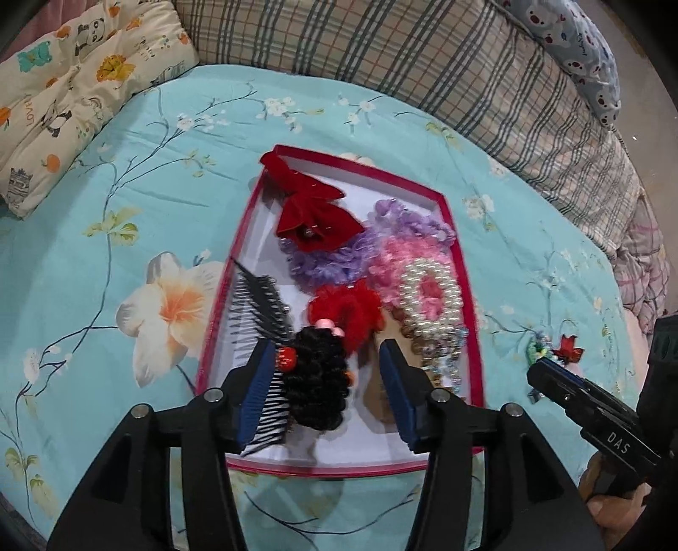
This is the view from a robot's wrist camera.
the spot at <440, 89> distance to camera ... 0.331 meters
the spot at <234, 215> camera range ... 0.228 meters
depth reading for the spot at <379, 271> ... 0.202 meters
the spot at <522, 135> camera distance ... 0.360 meters
